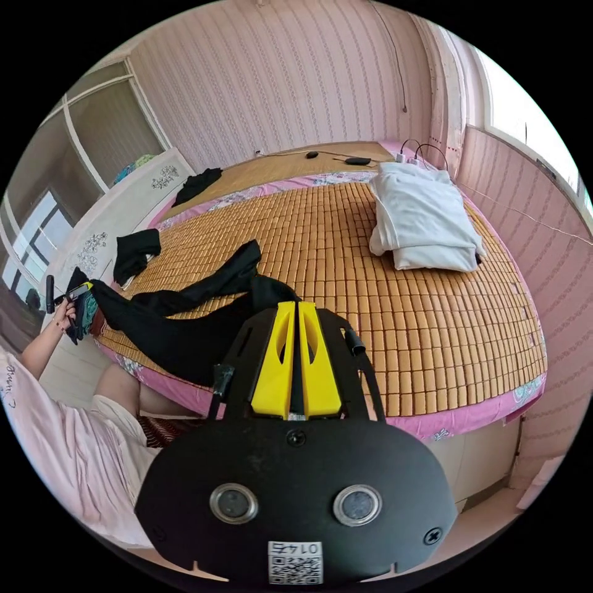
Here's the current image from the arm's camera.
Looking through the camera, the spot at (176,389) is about 31.4 centimetres away.
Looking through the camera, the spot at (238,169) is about 108.8 centimetres away.
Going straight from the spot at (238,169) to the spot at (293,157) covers 46.5 centimetres.
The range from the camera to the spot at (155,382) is 34.0 centimetres.
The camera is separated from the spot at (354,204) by 48.6 centimetres.
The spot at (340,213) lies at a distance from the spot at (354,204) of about 6.6 centimetres.
